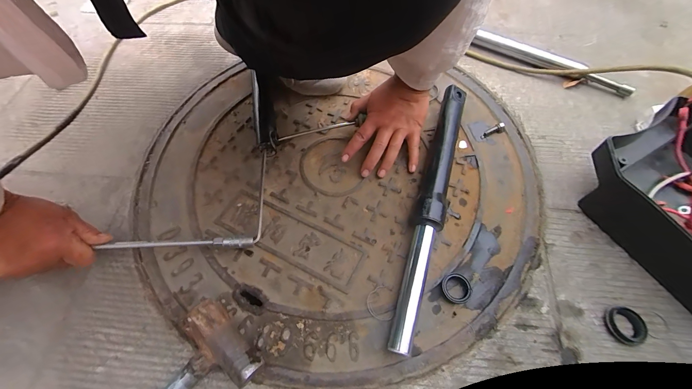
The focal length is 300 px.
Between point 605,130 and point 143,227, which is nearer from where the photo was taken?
point 143,227

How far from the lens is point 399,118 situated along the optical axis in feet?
1.469

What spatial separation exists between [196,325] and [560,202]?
1.639ft

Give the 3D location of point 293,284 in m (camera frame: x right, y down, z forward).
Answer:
(-0.068, 0.116, 0.386)

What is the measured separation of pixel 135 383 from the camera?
1.091 ft

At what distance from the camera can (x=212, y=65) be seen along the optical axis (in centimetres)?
58.6

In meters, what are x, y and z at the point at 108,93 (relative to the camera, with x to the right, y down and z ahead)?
(-0.444, -0.189, 0.556)

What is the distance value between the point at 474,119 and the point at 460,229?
209 mm

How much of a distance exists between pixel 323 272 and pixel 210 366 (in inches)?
6.24

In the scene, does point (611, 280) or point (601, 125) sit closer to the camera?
point (611, 280)

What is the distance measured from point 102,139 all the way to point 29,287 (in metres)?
0.240

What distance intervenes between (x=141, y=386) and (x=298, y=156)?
346mm

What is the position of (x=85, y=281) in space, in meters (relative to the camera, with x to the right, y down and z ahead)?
(-0.339, 0.113, 0.387)

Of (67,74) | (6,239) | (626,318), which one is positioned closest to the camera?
(67,74)

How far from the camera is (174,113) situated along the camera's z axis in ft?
1.718

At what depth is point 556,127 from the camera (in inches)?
19.20

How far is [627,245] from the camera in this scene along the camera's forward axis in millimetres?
385

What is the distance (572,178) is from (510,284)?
202 millimetres

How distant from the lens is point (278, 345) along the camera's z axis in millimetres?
349

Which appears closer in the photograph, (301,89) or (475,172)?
(475,172)

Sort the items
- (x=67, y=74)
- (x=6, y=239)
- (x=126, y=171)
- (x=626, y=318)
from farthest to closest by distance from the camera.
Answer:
(x=126, y=171) > (x=626, y=318) > (x=6, y=239) > (x=67, y=74)

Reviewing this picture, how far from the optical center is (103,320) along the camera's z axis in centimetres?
36.4

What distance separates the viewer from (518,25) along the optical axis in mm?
628
